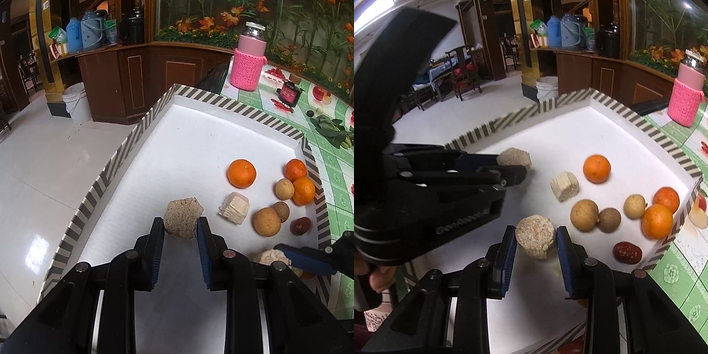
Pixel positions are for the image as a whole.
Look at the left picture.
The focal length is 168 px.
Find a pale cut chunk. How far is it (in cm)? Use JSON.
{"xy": [234, 208], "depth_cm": 13.3}
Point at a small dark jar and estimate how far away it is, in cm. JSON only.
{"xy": [289, 94], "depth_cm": 33.0}
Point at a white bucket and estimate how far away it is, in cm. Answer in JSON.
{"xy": [76, 102], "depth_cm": 128.4}
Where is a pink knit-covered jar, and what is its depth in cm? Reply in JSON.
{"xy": [248, 65], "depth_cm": 30.7}
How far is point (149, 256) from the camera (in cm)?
7.8
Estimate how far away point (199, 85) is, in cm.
35.5
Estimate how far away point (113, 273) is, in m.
0.062
